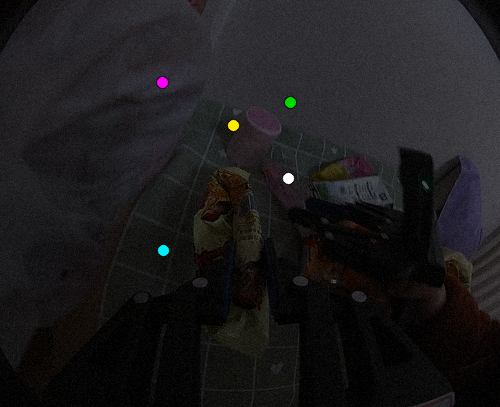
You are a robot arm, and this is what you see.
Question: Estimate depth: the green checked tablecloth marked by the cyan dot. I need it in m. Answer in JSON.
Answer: {"result_m": 0.154}

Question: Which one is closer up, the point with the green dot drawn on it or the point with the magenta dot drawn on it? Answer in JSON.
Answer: {"result": "point with the magenta dot drawn on it"}

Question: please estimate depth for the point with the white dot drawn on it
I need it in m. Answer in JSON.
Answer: {"result_m": 0.266}

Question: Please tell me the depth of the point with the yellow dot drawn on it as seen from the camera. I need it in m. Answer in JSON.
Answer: {"result_m": 0.281}

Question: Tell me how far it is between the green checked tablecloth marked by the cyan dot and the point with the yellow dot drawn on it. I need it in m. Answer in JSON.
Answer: {"result_m": 0.210}

